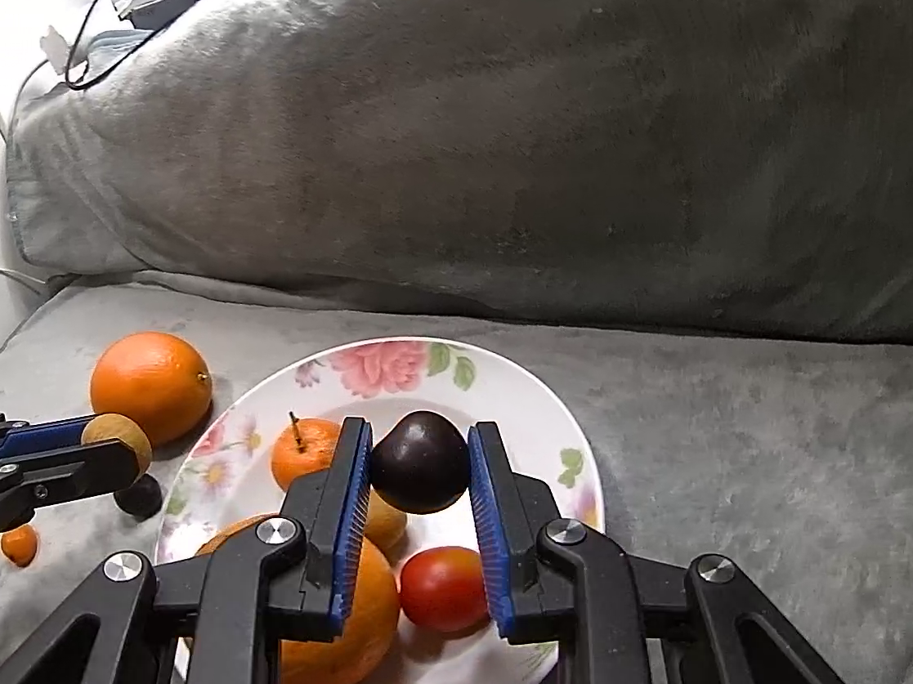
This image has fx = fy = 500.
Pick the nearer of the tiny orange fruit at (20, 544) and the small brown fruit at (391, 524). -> the small brown fruit
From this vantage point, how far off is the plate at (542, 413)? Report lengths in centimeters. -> The plate at (542, 413) sits about 18.5 centimeters away.
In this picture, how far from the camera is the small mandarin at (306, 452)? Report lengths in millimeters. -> The depth is 195 millimeters.
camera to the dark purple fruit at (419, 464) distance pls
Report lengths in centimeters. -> Somewhere near 10.9 centimeters.
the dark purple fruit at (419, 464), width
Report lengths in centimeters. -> I'd put it at 2.4 centimeters.
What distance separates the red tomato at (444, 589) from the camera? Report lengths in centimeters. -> Somewhere near 14.1 centimeters.
